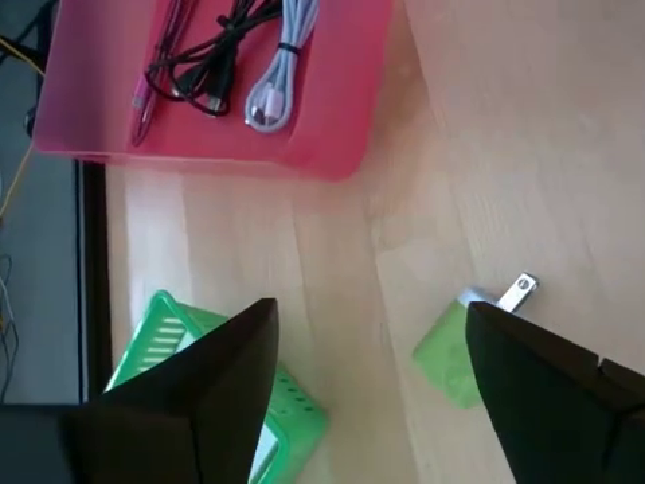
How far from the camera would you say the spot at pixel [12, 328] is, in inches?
Roughly 89 in from the viewpoint.
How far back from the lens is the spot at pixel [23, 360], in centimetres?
Depth: 214 cm.
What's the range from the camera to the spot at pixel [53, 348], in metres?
2.00 m.
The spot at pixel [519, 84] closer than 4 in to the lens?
No
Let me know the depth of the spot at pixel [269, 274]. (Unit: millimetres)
About 262 mm.
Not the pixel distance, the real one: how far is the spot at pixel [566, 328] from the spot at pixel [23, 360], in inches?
Roughly 102 in in a straight line.
